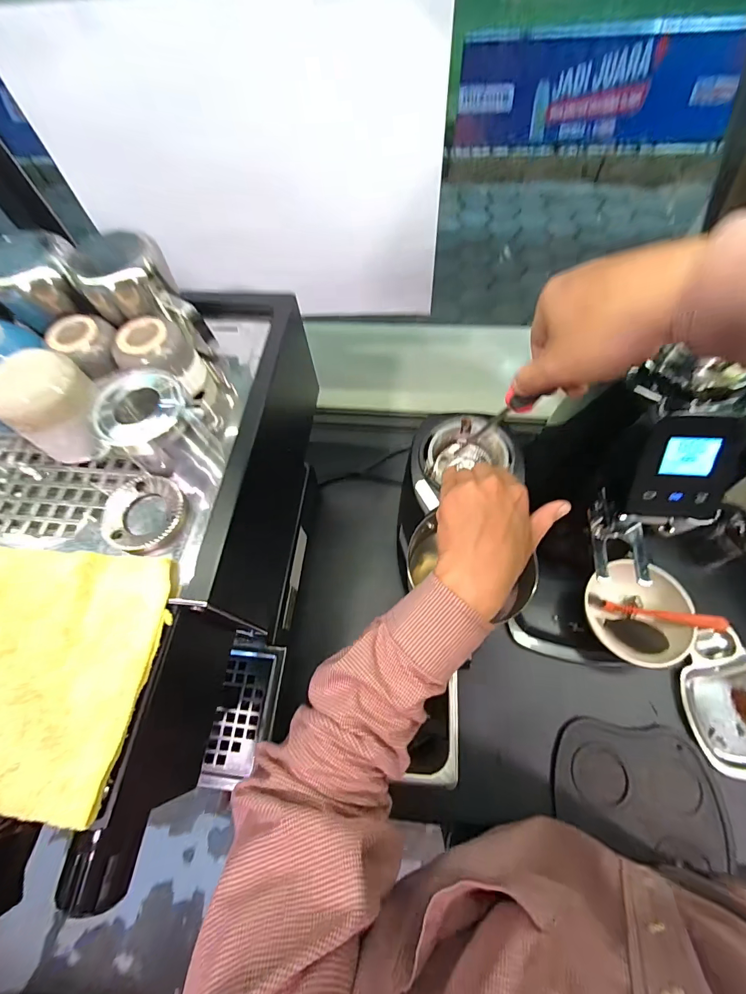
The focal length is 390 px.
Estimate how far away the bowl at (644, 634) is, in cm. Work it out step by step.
Edges: (584, 608), (695, 608)
Actual size ≈ 16.4 cm
Apparent size = 695 - 584 = 111 px
Distance = focal length * actual size / apparent size = 390 * 16.4 / 111 = 57.6 cm
